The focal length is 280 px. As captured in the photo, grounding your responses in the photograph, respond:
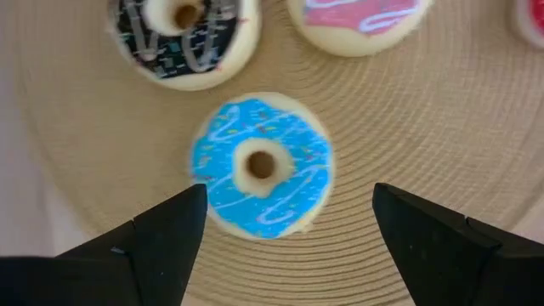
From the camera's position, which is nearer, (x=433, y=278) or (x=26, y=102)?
(x=433, y=278)

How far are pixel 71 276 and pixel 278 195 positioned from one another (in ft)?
0.35

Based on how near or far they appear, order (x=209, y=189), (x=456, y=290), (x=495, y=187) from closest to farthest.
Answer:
(x=456, y=290) → (x=209, y=189) → (x=495, y=187)

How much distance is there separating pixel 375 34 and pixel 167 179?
0.480 ft

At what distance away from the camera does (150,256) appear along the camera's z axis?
6.6cm

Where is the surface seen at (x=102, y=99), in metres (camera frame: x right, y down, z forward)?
(-0.107, -0.033, 0.175)

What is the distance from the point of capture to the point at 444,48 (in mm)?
161

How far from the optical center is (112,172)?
17.7cm

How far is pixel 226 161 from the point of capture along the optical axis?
14.4 cm

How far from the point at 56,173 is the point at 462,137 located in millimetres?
257

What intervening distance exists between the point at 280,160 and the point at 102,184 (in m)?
0.12

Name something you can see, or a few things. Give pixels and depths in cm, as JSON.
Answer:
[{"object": "blue donut", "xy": [259, 166], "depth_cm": 16.0}]

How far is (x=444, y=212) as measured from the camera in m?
0.08

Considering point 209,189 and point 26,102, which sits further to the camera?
point 26,102

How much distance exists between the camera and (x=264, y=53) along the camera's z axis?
0.17 meters

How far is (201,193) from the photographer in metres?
0.10

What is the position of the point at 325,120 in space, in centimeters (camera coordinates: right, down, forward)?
(3.3, -1.9, 16.8)

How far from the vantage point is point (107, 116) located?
176mm
